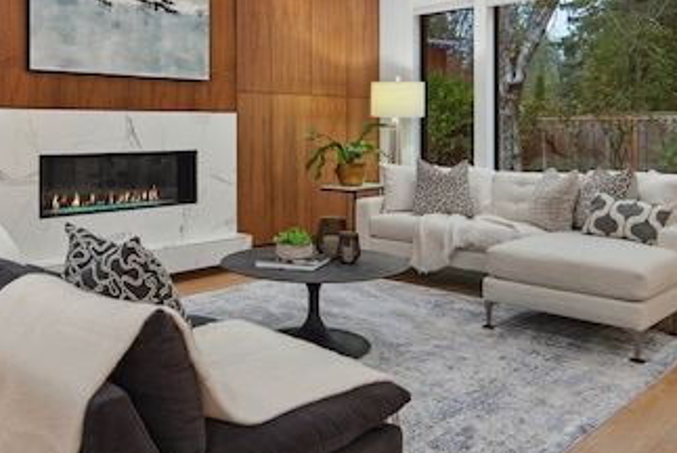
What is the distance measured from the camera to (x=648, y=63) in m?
5.85

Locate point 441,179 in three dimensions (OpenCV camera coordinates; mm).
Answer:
(745, -361, 5350)

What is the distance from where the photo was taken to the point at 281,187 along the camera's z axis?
21.1 ft

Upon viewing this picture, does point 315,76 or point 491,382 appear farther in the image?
point 315,76

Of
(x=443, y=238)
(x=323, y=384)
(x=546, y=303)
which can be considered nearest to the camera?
(x=323, y=384)

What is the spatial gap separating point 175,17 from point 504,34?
315 centimetres

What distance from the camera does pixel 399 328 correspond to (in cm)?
420

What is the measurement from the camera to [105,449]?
1.40 metres

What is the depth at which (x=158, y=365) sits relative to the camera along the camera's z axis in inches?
59.8

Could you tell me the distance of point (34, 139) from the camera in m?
4.41

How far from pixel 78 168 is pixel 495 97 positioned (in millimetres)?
3907

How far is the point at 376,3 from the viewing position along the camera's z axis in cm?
728

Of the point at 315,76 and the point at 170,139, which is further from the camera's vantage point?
the point at 315,76

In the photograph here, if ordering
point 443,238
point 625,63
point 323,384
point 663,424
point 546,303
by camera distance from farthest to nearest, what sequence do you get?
point 625,63, point 443,238, point 546,303, point 663,424, point 323,384

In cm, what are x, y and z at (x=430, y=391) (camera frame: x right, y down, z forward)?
(39, 72, 327)

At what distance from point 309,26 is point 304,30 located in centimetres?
8

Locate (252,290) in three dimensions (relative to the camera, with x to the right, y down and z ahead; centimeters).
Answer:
(-62, 44, 501)

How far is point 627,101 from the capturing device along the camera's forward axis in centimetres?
597

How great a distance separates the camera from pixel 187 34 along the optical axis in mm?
5261

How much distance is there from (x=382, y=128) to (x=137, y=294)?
18.4ft

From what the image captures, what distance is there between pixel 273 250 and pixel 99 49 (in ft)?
6.93

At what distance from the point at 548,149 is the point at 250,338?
4680mm

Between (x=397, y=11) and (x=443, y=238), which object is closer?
(x=443, y=238)
